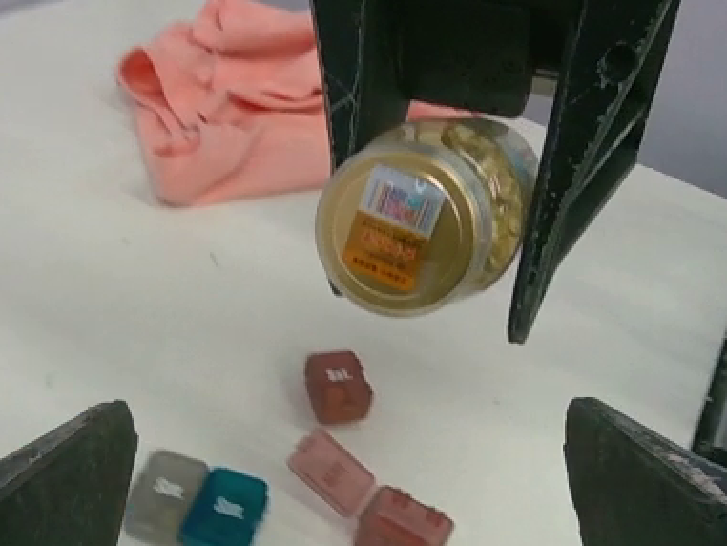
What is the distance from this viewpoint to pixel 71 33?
0.72m

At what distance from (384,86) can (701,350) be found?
1.168ft

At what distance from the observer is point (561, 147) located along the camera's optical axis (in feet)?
0.64

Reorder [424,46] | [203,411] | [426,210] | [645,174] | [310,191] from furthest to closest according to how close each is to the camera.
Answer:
[645,174]
[310,191]
[203,411]
[424,46]
[426,210]

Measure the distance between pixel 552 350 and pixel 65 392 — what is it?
0.29 metres

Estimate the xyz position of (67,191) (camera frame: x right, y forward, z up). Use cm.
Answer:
(-20.4, 51.5, 5.6)

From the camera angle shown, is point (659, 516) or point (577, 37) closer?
point (659, 516)

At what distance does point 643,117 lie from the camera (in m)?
0.23

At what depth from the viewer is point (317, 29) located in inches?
8.21

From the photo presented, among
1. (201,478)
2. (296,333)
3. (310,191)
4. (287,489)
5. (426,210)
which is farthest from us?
(310,191)

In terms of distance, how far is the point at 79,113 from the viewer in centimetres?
60.2

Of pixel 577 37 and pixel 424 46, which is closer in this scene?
pixel 577 37

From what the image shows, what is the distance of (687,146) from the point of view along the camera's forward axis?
722mm

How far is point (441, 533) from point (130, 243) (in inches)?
10.98

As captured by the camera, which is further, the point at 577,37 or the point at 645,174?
the point at 645,174

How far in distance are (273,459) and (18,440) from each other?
0.12 metres

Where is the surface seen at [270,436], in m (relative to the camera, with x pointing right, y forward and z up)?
(-0.048, 0.379, -0.084)

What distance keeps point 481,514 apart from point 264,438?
11.6cm

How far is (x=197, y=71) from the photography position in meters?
0.63

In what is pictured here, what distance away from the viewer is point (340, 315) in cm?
46.0

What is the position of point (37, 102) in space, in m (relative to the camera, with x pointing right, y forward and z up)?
(-0.263, 0.605, 0.137)

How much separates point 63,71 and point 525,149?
547 millimetres

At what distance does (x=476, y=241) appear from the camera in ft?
0.55
